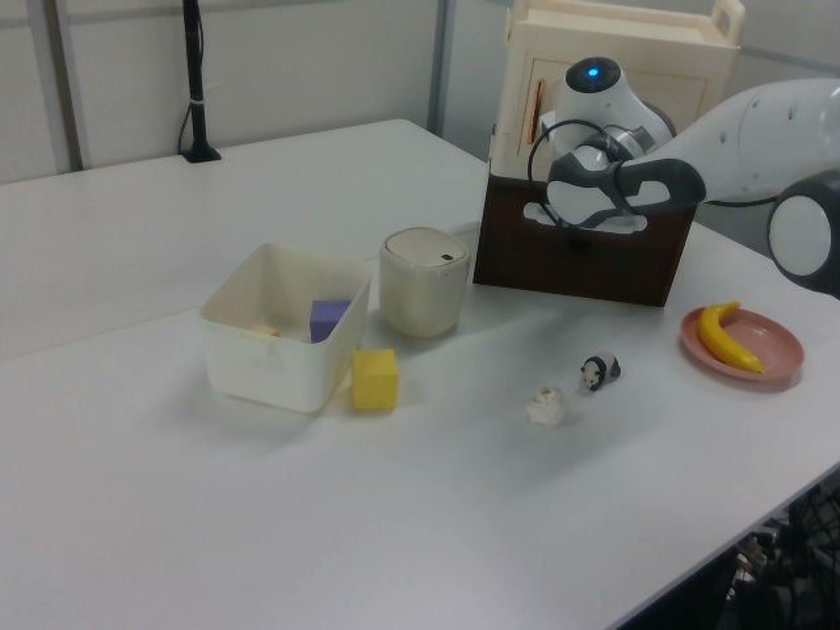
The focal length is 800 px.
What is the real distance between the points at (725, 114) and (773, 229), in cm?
17.2
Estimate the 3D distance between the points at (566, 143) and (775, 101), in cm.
37.1
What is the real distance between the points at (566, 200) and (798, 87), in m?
0.32
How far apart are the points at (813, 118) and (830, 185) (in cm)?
9.1
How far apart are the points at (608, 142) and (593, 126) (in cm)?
5.0
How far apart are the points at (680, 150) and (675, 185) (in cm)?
3.7
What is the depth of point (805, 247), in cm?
65.9
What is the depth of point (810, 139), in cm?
71.6
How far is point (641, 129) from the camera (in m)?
1.00
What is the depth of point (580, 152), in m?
1.01
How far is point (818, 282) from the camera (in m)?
0.67
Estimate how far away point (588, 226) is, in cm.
102.8
